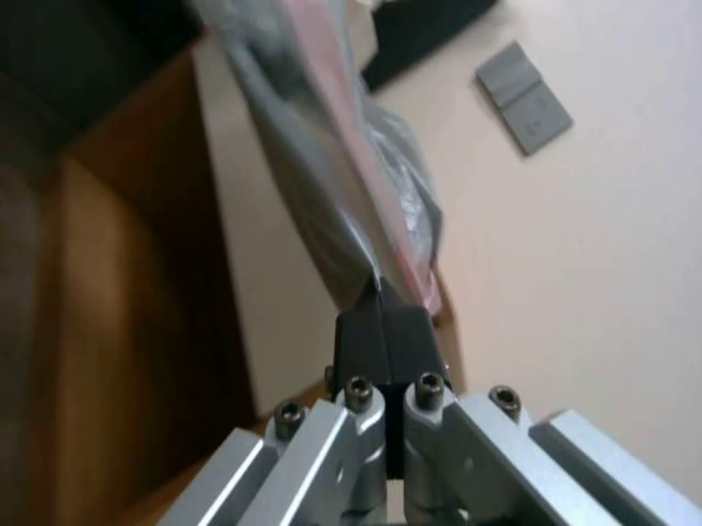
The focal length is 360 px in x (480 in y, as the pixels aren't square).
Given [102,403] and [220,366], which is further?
[220,366]

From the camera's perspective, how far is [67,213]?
18.09 inches

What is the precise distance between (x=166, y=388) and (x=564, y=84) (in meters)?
0.75

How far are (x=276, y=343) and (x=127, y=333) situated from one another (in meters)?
0.30

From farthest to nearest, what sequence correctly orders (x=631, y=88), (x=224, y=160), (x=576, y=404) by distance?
(x=631, y=88), (x=576, y=404), (x=224, y=160)

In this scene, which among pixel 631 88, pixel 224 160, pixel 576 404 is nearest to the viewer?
pixel 224 160

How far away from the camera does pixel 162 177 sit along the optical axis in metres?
0.57

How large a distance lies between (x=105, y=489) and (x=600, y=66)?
857 millimetres

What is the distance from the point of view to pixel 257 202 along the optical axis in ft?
1.13

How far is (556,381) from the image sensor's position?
50.2 cm

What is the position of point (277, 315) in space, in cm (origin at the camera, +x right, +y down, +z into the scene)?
(-6.2, 3.3, 30.1)

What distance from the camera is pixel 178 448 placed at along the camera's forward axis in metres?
0.48

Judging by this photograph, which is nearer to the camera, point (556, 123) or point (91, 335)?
point (91, 335)

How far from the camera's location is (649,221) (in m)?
0.52

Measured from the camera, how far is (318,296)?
295mm

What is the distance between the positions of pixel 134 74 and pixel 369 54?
1.328 feet

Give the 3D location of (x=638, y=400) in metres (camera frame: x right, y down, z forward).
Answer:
(0.380, 0.135, 0.464)

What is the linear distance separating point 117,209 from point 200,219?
5.45 inches

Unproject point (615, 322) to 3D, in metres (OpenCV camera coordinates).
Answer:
(0.376, 0.062, 0.500)

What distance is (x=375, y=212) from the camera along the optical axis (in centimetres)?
14.7

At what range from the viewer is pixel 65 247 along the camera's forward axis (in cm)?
44.2

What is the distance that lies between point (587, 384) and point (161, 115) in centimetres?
65.9
